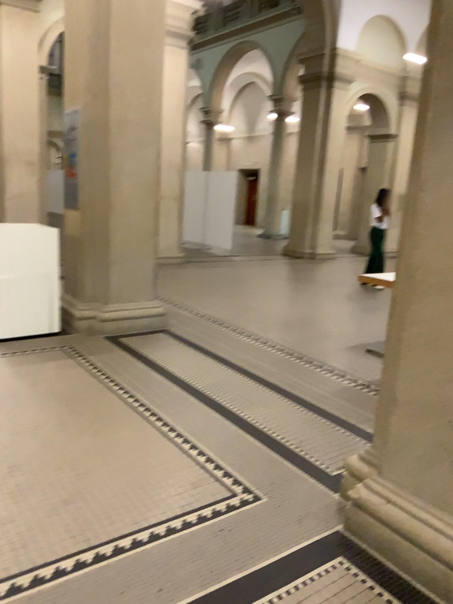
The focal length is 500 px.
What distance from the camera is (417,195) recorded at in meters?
1.93

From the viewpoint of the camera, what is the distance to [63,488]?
238cm

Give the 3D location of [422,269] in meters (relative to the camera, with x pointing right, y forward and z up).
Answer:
(0.74, 1.90, 0.12)

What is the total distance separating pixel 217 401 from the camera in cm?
349

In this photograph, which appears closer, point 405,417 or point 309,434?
point 405,417

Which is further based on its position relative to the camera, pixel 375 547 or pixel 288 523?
pixel 288 523

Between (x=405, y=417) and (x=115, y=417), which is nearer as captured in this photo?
(x=405, y=417)

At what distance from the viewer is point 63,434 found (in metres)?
2.89

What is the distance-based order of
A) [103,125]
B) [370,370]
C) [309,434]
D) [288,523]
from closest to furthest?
[288,523], [309,434], [370,370], [103,125]

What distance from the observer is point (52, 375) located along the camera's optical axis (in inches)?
149

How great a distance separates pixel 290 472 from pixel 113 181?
3190mm

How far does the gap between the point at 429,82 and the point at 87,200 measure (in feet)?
12.3

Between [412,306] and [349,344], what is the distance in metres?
2.97

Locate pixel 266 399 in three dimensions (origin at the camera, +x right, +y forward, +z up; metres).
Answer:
(0.28, 3.60, -0.70)

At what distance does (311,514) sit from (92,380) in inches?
79.6

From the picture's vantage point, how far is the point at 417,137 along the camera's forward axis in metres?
1.96

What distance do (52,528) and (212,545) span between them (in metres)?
0.67

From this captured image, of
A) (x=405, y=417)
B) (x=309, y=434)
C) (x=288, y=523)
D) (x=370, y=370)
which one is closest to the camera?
(x=405, y=417)

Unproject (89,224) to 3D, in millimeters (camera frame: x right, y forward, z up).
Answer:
(-1361, 4973, 751)

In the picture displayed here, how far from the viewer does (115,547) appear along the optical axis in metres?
2.01

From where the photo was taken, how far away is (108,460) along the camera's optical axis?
2.64 meters

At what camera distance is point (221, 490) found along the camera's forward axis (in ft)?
8.02

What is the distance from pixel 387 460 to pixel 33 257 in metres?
3.55
